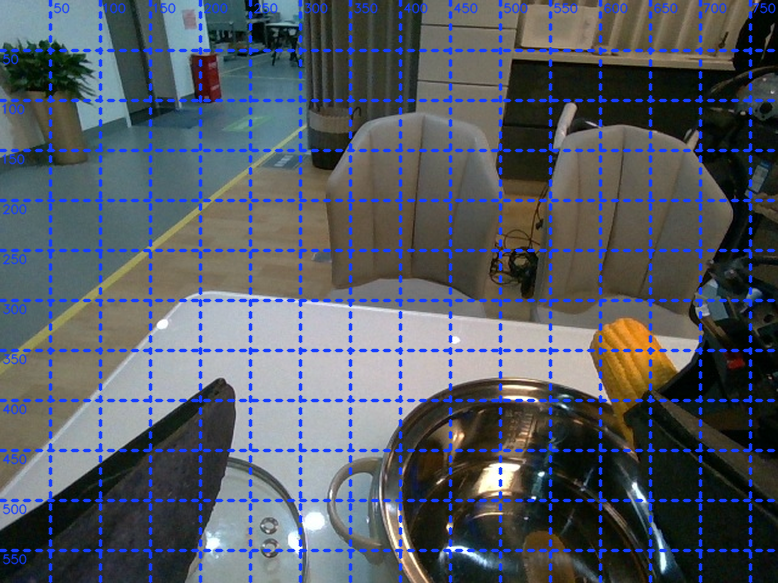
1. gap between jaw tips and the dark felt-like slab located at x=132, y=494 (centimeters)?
About 5.7cm.
